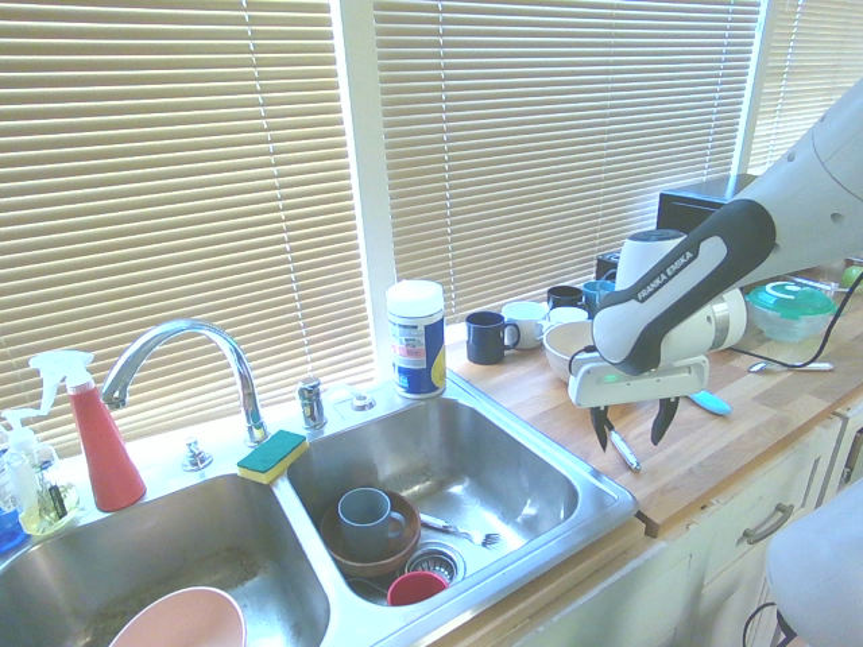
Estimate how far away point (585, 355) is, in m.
0.754
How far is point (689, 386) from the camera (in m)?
0.774
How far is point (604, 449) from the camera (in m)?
0.827
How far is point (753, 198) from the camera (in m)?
0.452
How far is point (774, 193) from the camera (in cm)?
44.0
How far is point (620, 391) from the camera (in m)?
0.770
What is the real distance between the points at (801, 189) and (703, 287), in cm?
10.9
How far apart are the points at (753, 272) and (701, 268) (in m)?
0.041
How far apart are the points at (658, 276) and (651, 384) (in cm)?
28.6
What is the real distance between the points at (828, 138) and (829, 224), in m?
0.066
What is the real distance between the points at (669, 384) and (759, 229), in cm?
37.8
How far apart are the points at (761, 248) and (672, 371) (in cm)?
35.4
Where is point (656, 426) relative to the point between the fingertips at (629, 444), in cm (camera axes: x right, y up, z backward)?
3.8, 3.0, 1.2
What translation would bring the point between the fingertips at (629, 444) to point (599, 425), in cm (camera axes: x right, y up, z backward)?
-5.8, 3.7, 3.6
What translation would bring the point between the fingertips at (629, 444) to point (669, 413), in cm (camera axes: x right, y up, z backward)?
4.7, 5.5, 3.7
